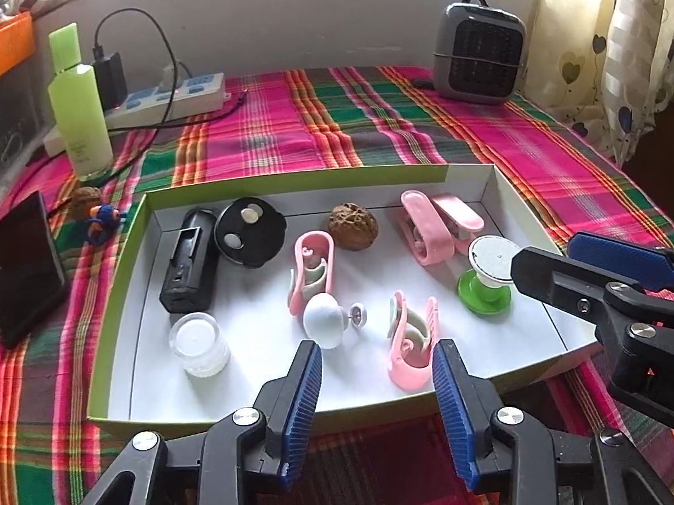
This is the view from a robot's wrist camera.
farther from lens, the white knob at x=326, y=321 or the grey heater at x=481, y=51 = grey heater
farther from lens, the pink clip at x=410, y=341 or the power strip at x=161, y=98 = power strip
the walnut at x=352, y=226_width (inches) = 1.2
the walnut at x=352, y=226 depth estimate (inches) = 7.7
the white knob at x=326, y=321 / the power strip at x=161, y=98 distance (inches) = 13.9
